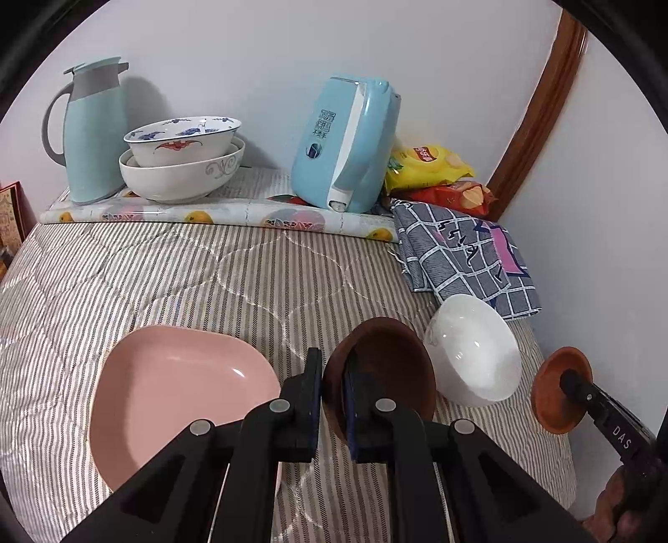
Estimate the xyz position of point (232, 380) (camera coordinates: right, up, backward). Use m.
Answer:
(-0.076, -0.071, -0.182)

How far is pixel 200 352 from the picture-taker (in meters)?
0.18

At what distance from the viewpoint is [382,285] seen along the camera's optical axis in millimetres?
315

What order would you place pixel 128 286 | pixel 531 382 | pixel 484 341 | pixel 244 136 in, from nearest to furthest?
pixel 128 286 → pixel 484 341 → pixel 531 382 → pixel 244 136

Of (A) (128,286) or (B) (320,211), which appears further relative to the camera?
(B) (320,211)

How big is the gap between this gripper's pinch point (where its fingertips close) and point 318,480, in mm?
119

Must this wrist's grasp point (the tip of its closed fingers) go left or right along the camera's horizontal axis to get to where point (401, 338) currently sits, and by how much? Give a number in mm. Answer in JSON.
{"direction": "right", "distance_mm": 37}

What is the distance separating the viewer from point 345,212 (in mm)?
338

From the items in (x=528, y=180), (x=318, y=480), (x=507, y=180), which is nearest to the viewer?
(x=318, y=480)

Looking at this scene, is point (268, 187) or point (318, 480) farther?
point (268, 187)

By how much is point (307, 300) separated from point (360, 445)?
0.697 ft

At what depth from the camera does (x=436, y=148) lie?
15.90 inches

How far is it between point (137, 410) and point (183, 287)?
0.14m

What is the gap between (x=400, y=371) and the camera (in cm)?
13.2

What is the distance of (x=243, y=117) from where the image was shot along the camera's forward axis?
0.36 meters

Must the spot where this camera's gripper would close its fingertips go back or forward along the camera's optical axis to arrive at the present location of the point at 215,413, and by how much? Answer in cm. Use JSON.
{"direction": "forward", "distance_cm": 3.5}

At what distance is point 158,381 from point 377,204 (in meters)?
0.41

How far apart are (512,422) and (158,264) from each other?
468mm

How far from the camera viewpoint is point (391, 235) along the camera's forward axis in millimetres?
353

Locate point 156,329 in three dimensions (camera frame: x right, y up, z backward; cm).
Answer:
(-13.4, -3.1, -16.4)

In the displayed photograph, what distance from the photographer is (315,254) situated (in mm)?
318

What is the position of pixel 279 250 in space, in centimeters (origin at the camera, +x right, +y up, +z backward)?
(-6.0, 4.7, -30.5)

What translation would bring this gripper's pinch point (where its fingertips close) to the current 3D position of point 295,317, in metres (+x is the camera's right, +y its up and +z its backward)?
(-0.033, 0.008, -0.123)

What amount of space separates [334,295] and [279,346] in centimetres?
8.9

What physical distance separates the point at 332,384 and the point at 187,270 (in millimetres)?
228

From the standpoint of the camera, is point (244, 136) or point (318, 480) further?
point (244, 136)

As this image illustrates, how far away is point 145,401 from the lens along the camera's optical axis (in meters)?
0.15
